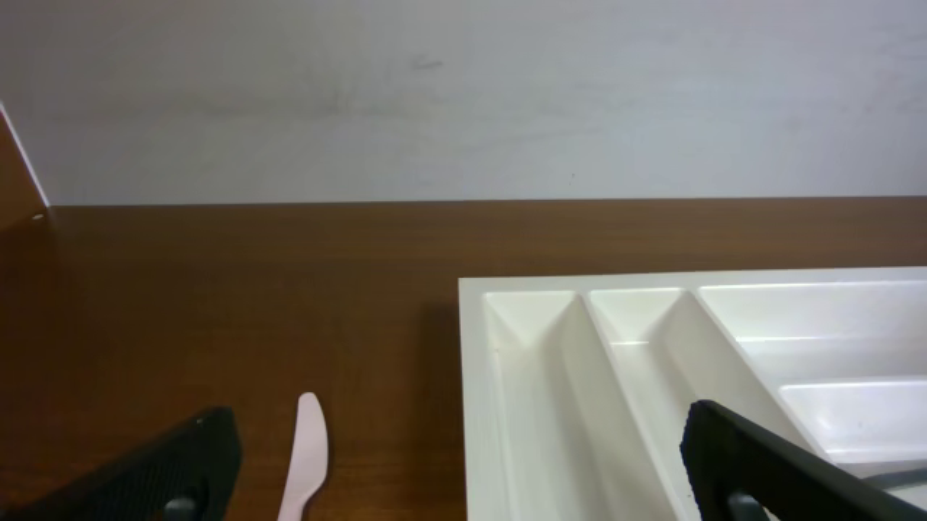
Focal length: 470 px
If the hand keeps moving straight where it points, how far until the fingertips are level with the tray seen at (594, 352)? No need to be exact.
Answer: About 185 mm.
How far laterally do the gripper fingers have to travel to be aligned with the tray seen at (594, 352)? No need to be exact.
Answer: 87 mm right.
